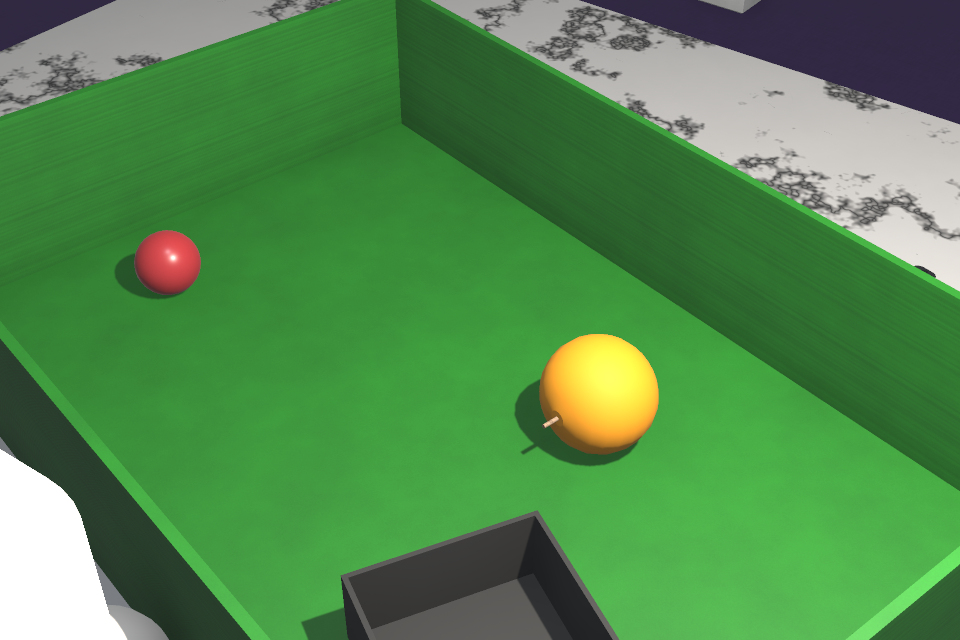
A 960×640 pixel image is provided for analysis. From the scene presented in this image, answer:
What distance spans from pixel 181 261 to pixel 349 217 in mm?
141

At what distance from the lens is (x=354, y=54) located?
97.5 centimetres

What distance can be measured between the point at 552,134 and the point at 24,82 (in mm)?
490

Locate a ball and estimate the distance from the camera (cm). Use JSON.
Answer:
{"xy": [167, 262], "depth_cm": 84.1}

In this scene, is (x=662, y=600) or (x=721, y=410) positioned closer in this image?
(x=662, y=600)

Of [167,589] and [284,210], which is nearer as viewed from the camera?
[167,589]

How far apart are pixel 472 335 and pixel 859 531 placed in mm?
268

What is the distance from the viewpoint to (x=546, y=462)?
746mm

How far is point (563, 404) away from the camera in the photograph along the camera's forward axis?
0.716 metres

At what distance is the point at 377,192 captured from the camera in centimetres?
96.4

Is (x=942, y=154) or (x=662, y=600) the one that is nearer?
(x=662, y=600)

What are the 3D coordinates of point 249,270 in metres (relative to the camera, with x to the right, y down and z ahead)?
(-0.157, -0.034, 0.890)

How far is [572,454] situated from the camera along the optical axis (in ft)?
2.462

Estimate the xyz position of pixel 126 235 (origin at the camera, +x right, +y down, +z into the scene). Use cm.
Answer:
(-25.0, -6.0, 92.2)

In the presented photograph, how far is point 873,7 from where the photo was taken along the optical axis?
3.062 metres

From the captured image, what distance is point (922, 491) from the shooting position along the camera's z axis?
0.726 metres

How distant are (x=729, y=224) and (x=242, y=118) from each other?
36.6 centimetres

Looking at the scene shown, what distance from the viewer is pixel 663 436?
76.2 cm
